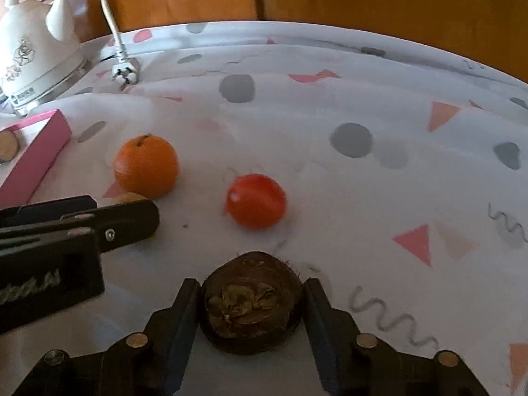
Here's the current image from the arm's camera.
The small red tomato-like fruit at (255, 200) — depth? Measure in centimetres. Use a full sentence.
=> The small red tomato-like fruit at (255, 200) appears at a camera distance of 13.6 centimetres.
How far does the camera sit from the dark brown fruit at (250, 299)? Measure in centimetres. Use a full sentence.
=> The dark brown fruit at (250, 299) sits 9.9 centimetres from the camera.
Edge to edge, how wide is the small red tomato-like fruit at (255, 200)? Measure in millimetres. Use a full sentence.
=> A gripper closing on the small red tomato-like fruit at (255, 200) needs an opening of about 29 millimetres.
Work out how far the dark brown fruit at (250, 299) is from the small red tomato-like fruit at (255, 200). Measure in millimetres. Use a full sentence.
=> The dark brown fruit at (250, 299) and the small red tomato-like fruit at (255, 200) sit about 52 millimetres from each other.
